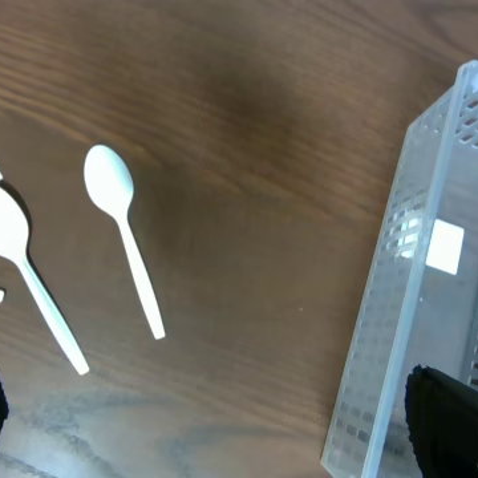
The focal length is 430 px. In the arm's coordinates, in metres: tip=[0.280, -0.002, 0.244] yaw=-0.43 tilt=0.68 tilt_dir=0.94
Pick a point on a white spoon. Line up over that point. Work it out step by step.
White spoon: pixel (109, 183)
Spot straight below the gripper: (148, 346)
Offset right in the image ≈ -0.036 m
Offset up in the image ≈ 0.131 m
Image right, in the arm's axes = (cos(yaw), sin(yaw)) = (cos(-0.43), sin(-0.43)) = (0.909, -0.417)
Image up, in the arm's axes = (-sin(yaw), cos(yaw)) = (0.417, 0.909)
Move = offset right × image right + offset up × image up = -0.036 × (0.909, -0.417) + 0.131 × (0.417, 0.909) = (0.022, 0.134) m
New position = tip + move = (0.280, -0.002) + (0.022, 0.134) = (0.302, 0.132) m
Length of the move = √(0.022² + 0.134²) = 0.136 m
Lined up to begin with (within 0.02 m)? 0.136 ≥ 0.02, so no
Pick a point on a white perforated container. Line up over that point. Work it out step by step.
White perforated container: pixel (472, 311)
Spot straight below the gripper: (148, 346)
Offset right in the image ≈ 0.286 m
Offset up in the image ≈ 0.030 m
Image right, in the arm's axes = (cos(yaw), sin(yaw)) = (cos(-0.43), sin(-0.43)) = (0.909, -0.417)
Image up, in the arm's axes = (-sin(yaw), cos(yaw)) = (0.417, 0.909)
Move = offset right × image right + offset up × image up = 0.286 × (0.909, -0.417) + 0.030 × (0.417, 0.909) = (0.272, -0.092) m
New position = tip + move = (0.280, -0.002) + (0.272, -0.092) = (0.552, -0.094) m
Length of the move = √(0.272² + (-0.092)²) = 0.287 m
Lined up to begin with (within 0.02 m)? 0.287 ≥ 0.02, so no
